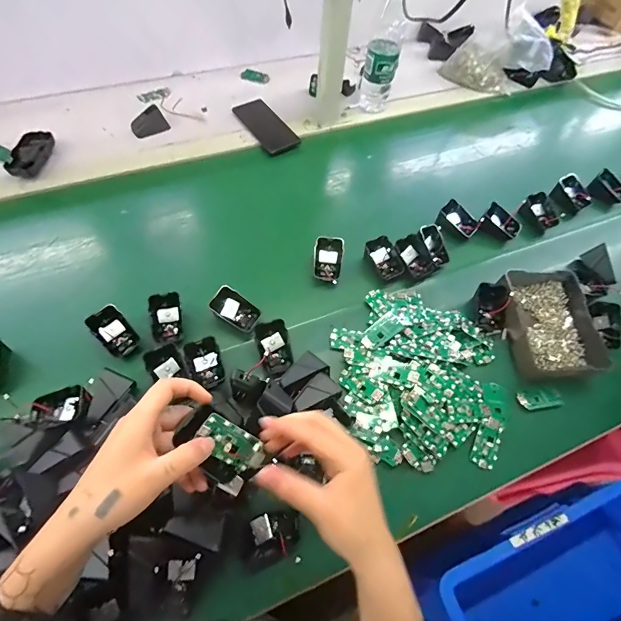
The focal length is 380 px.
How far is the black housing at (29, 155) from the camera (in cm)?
67.7
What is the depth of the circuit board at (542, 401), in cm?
52.6
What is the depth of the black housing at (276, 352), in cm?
51.0
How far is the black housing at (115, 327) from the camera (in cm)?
51.2
